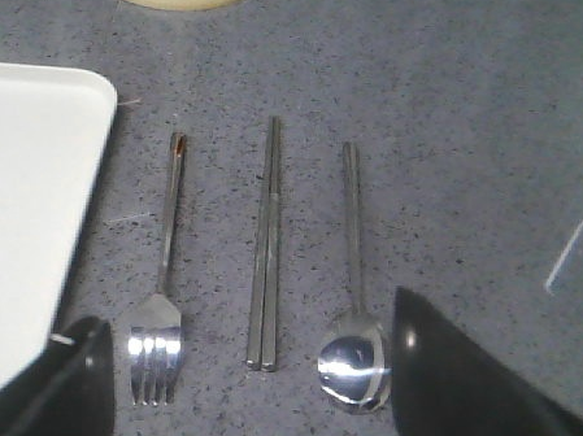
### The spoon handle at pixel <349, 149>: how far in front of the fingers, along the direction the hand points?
0.304 metres

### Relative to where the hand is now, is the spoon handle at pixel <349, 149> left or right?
Right

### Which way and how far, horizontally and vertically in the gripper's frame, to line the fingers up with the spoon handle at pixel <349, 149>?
Right: 0.065 metres, down: 0.056 metres

